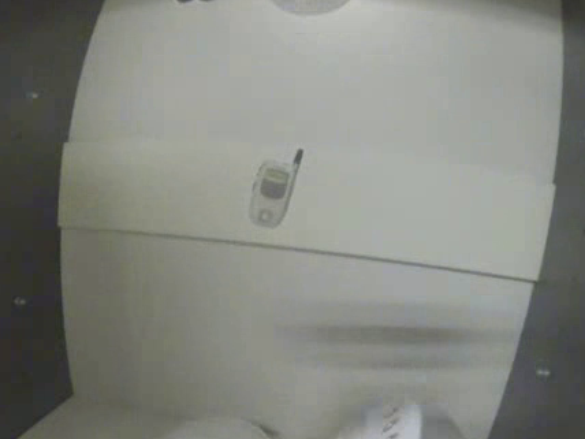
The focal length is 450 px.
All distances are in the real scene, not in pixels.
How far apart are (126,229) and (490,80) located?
0.892ft

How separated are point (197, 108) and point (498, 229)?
0.715 feet

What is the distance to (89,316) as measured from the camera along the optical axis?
317 millimetres

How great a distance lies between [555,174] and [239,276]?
0.722 ft

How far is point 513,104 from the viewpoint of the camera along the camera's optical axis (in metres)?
0.265

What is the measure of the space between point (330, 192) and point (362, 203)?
2.2 cm

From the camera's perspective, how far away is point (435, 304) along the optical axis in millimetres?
274

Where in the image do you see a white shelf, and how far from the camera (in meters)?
(395,211), 0.277 meters

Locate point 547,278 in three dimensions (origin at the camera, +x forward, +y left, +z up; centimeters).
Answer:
(23.5, -15.1, -3.4)

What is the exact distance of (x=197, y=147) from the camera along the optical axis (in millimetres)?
297

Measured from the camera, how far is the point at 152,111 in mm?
302

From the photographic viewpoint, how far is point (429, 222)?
0.898 feet

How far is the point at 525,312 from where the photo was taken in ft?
0.860

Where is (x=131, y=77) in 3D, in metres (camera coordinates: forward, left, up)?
(0.305, 0.119, 0.127)

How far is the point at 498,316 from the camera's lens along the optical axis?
0.266m

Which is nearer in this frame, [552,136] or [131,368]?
[552,136]
